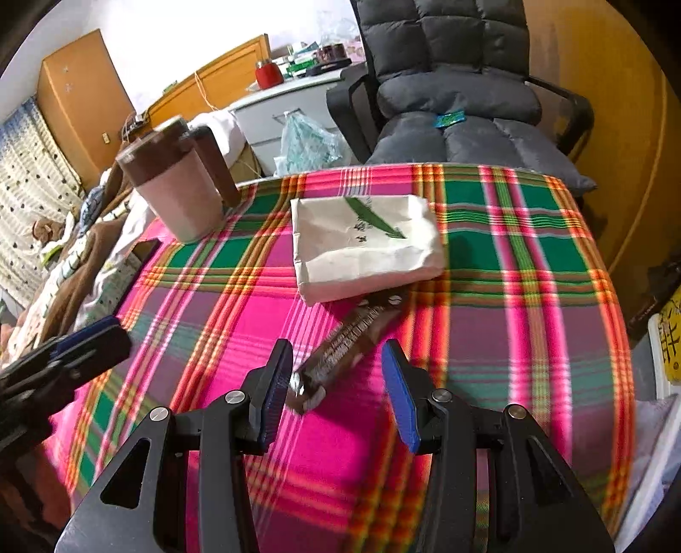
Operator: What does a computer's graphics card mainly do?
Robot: It mainly processes and renders the images shown on a screen.
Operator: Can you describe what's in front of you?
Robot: I see a table with a colourful plaid cloth holding a lidded cup, a white packet and a brown wrapper, with a padded chair behind it and my gripper jaws in front.
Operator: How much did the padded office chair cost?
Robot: I can't tell the chair's price from what I see.
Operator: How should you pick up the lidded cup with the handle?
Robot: Upright, gripping it gently.
Operator: ok so the point at (197, 363) and the point at (246, 170), which one is further away from the camera in this shot
Robot: The point at (246, 170).
Operator: Estimate how far from the lens the point at (518, 401) is. Round it.
Robot: Roughly 4 inches from the viewpoint.
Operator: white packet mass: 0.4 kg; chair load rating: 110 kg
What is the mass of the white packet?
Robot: The white packet's mass is 0.4 kg.
Operator: From this vantage point, how far off is the brown snack wrapper at (347, 341)? Round it.
Robot: Its depth is about 5 inches.
Operator: How much distance separates the camera from the plaid tablecloth at (510, 297)? Round it.
Robot: The depth is 5 inches.
